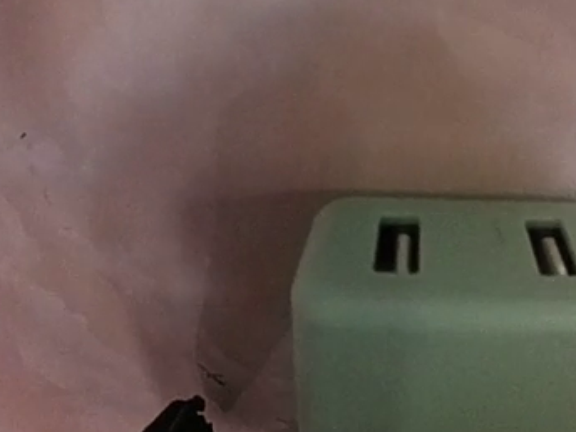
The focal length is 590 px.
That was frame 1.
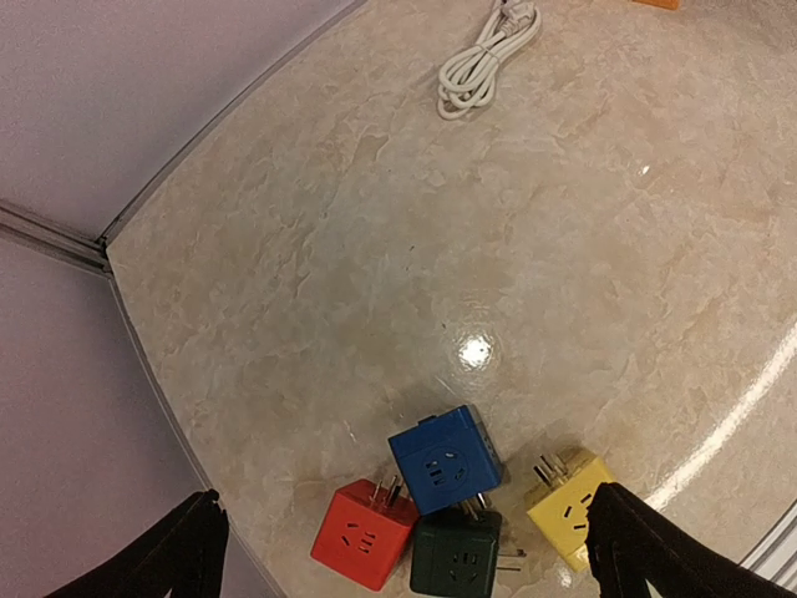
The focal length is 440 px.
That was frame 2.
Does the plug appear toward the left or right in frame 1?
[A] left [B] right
[B]

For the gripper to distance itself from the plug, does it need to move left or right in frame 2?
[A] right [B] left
[B]

